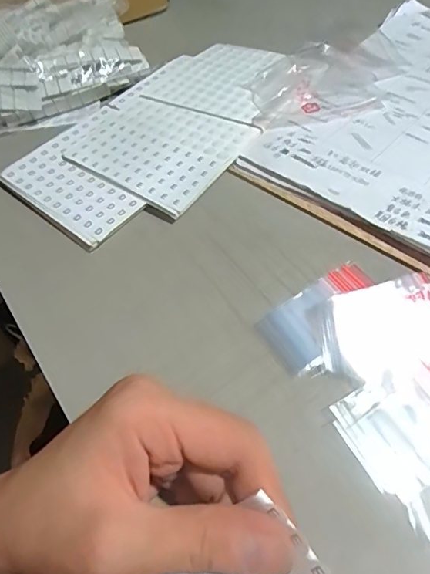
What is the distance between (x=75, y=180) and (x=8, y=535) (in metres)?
0.255

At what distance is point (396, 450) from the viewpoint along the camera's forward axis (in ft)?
0.806

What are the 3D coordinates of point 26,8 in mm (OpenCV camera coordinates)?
(-181, -267, 423)

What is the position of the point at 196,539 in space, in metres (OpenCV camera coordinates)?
(-0.007, 0.089, 0.178)

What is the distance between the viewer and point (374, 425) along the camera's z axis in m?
0.251

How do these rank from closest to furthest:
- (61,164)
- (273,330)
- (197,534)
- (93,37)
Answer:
(197,534)
(273,330)
(61,164)
(93,37)

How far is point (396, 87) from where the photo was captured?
15.87 inches

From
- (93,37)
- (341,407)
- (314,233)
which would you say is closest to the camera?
(341,407)

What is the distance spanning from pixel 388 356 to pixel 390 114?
225 mm

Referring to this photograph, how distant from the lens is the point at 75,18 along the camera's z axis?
17.22 inches

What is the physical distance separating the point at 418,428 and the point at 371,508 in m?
0.046

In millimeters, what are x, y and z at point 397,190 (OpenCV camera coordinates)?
(131, -70, 334)

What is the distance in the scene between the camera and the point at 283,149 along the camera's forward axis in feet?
1.207

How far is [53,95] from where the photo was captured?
415 millimetres

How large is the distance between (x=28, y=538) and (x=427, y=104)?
40.7cm

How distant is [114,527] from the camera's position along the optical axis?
0.173 meters

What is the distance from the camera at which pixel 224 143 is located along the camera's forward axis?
37.1cm

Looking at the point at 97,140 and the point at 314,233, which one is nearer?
the point at 314,233

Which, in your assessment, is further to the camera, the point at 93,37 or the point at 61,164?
the point at 93,37

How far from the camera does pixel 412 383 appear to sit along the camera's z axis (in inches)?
10.10

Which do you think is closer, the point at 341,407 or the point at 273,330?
the point at 341,407

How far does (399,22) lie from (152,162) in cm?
30.8

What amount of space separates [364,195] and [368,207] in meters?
0.013
